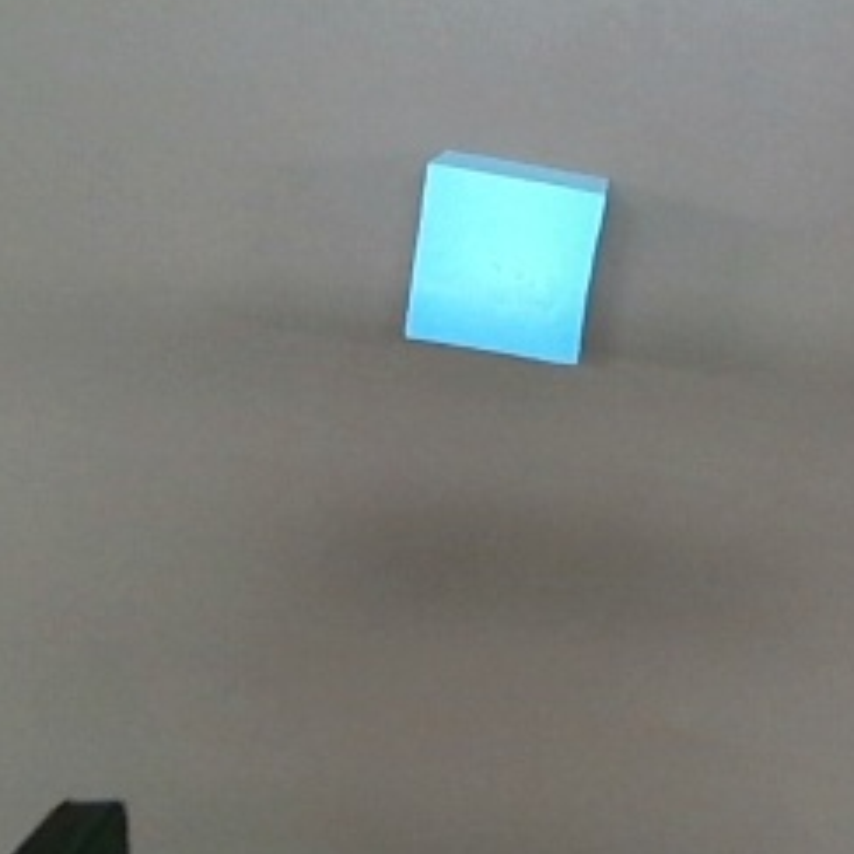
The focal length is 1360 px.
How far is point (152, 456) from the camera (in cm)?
52.8
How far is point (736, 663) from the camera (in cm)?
55.0
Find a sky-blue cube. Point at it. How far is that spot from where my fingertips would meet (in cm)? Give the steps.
Where the fingertips would meet: at (534, 836), depth ~ 16.4 cm
Sky-blue cube: at (509, 257), depth ~ 45.6 cm
Forward = object depth - fingertip depth = 45.6 - 16.4 = 29.2 cm
Right of the fingertips ~ -2.7 cm
Down from the fingertips ~ -8.4 cm
Distance = sqrt(forward**2 + right**2 + down**2) = sqrt(29.2**2 + (-2.7)**2 + (-8.4)**2) = 30.5 cm
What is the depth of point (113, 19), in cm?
49.5
